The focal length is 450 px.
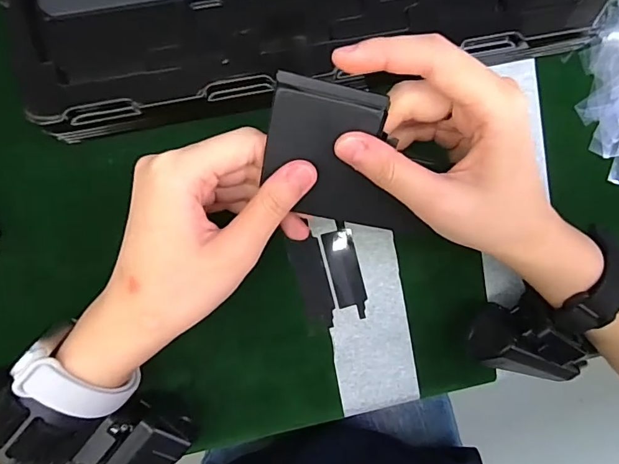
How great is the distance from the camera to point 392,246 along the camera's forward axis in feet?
0.939

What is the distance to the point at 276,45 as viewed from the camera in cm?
24.8

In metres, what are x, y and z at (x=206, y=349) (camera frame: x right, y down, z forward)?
(-0.064, 0.075, 0.285)

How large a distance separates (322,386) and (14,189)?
0.217m

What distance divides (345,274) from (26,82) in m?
0.196

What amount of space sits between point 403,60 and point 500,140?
53mm

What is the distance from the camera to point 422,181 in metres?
0.199

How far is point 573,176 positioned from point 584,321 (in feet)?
0.344

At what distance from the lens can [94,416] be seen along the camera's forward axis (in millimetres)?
228

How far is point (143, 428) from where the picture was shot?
23.5cm

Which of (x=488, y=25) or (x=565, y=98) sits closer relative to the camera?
(x=488, y=25)

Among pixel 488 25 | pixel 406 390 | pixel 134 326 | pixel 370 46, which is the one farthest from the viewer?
pixel 406 390

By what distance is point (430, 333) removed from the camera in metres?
0.288

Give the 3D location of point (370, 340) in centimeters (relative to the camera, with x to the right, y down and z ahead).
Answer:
(4.0, 7.1, 28.6)

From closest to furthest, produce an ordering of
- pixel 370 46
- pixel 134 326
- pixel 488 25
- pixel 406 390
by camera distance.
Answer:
pixel 370 46, pixel 134 326, pixel 488 25, pixel 406 390

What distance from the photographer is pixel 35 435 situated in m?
0.214

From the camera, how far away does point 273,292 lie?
0.287 meters

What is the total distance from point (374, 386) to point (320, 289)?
0.074 metres

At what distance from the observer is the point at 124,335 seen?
21.2 centimetres

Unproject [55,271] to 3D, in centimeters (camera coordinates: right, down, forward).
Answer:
(-15.1, 2.5, 28.2)

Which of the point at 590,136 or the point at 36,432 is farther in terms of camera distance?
the point at 590,136

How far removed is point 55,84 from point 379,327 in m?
0.223

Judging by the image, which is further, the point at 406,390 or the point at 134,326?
the point at 406,390
